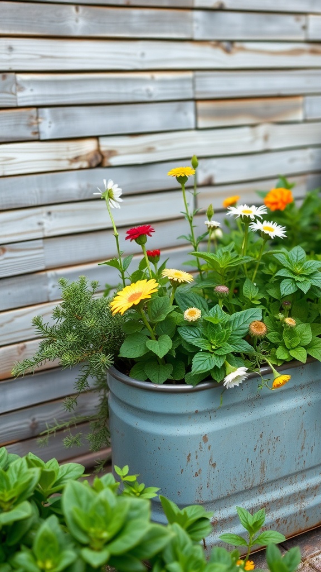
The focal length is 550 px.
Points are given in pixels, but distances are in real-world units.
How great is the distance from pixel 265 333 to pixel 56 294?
2.39 feet

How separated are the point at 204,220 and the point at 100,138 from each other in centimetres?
50

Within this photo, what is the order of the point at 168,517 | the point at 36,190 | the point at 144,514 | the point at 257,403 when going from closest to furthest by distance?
1. the point at 144,514
2. the point at 168,517
3. the point at 257,403
4. the point at 36,190

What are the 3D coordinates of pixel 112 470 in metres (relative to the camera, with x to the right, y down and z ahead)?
(-0.13, 0.51, 1.52)

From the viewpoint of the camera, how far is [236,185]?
6.70 feet

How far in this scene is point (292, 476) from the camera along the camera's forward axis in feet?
4.47

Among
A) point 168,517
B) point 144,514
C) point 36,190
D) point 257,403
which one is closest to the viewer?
point 144,514

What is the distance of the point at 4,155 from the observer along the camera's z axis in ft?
5.06

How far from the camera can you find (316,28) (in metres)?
2.14

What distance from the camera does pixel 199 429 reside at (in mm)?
1192

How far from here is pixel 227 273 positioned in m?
1.38

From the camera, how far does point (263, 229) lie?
129 cm

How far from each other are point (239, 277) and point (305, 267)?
0.55 ft

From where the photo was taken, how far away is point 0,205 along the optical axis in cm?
156

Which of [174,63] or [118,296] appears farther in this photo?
[174,63]

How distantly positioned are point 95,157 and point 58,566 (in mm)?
1198

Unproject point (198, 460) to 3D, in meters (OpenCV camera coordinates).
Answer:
(0.08, 0.38, 1.20)

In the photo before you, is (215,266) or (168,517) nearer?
(168,517)

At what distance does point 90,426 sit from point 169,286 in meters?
0.44

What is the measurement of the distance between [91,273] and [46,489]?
0.81 m

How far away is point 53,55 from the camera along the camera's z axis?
1.58m

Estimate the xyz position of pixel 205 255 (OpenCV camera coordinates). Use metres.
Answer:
(0.10, -0.07, 1.28)

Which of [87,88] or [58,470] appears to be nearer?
[58,470]
